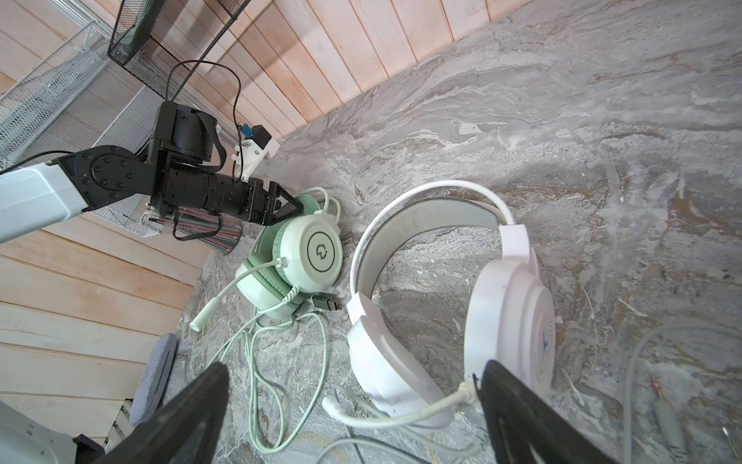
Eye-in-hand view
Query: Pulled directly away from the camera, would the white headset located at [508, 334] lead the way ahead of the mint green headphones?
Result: no
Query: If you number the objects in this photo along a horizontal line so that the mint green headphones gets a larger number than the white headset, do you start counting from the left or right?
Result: right
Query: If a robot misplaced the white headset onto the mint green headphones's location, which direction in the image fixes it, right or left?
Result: right
